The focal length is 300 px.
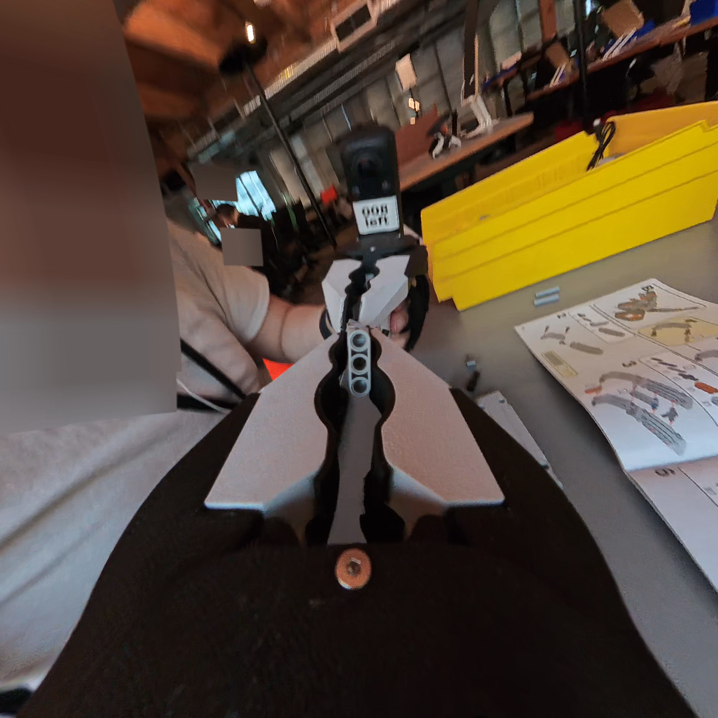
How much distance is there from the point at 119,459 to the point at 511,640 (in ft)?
0.995

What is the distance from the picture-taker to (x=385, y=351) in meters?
0.115

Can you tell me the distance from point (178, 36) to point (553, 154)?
18.654ft

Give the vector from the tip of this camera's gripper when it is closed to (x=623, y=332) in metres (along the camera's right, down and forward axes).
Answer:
(0.217, -0.008, 0.092)

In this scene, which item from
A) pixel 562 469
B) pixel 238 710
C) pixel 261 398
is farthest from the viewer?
pixel 562 469

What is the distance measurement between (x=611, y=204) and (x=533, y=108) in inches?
209.43

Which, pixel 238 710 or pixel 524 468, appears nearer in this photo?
pixel 238 710

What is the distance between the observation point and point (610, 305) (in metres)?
0.280

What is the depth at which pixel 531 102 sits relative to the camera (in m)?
3.958

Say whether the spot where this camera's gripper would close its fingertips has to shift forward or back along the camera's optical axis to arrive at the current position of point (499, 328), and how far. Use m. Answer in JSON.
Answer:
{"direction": "forward", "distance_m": 0.181}

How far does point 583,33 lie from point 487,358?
3239 millimetres

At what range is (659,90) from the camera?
2624 millimetres

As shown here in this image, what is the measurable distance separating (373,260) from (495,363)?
15.3 cm

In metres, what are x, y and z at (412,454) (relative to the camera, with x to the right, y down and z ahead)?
(0.013, 0.024, 0.075)

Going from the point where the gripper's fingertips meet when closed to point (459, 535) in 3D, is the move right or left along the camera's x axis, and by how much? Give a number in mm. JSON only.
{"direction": "right", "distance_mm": 21}

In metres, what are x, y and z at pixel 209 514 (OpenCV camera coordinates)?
(-0.031, 0.032, 0.062)

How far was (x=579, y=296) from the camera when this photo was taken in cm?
31.2

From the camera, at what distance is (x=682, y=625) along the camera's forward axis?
121 millimetres

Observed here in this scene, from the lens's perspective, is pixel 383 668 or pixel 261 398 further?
pixel 261 398

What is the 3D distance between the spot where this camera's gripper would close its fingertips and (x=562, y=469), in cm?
15.6

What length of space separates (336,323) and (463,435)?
0.386ft

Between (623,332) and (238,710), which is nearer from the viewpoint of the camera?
(238,710)

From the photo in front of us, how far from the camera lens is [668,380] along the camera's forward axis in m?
0.185

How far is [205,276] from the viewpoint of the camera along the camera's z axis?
0.387 metres

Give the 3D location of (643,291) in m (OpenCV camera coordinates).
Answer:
(0.260, -0.062, 0.275)

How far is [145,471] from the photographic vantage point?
25.9cm

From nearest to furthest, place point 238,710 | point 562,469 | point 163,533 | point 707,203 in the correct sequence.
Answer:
point 238,710 → point 163,533 → point 562,469 → point 707,203
